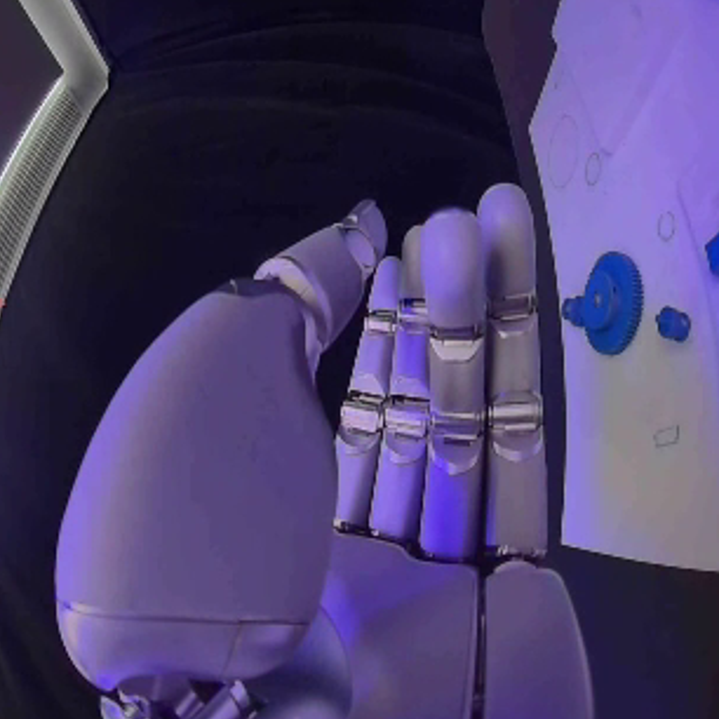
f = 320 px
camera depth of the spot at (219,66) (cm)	91.5
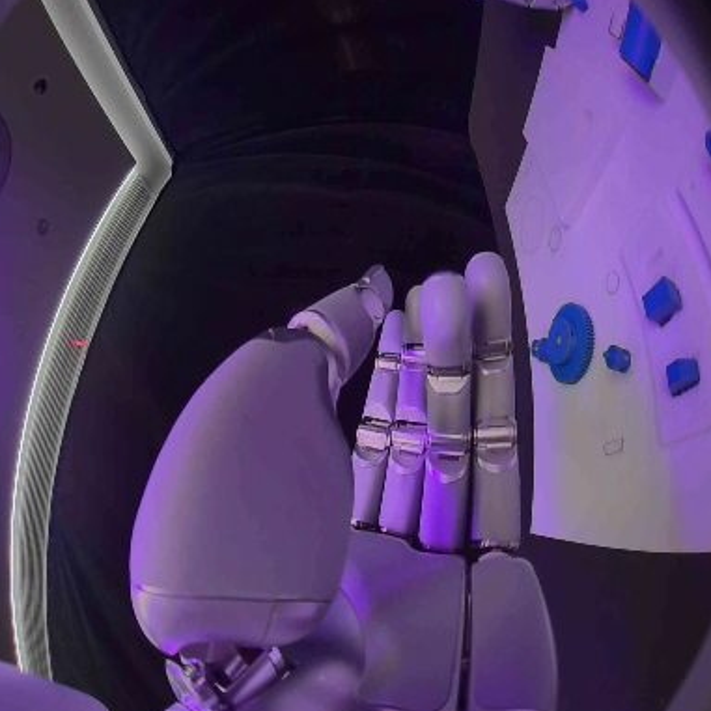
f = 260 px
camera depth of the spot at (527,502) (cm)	24.2
